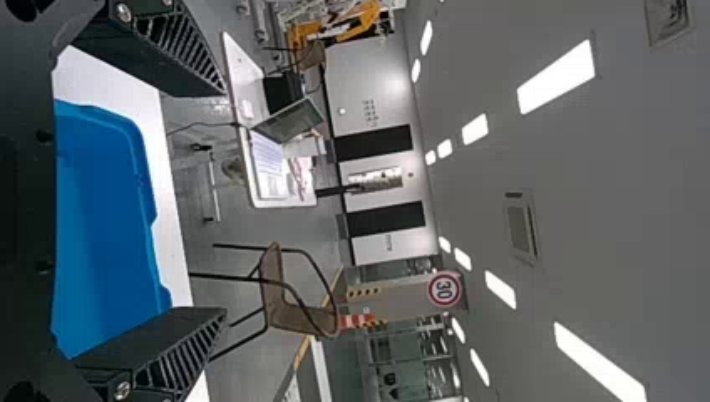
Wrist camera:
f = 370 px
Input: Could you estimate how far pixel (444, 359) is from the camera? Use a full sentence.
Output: From where the picture was taken, pixel (444, 359) is about 9.339 meters away.
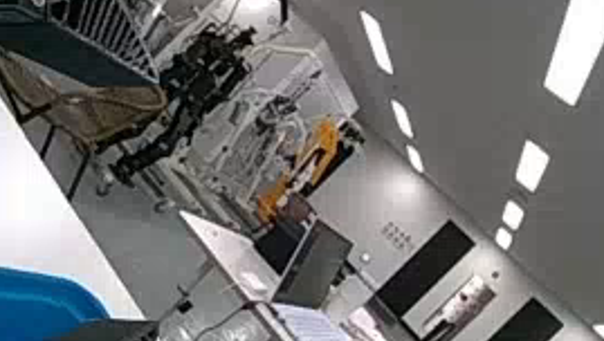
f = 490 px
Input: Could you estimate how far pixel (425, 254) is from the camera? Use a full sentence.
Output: From where the picture was taken, pixel (425, 254) is about 8.218 meters away.
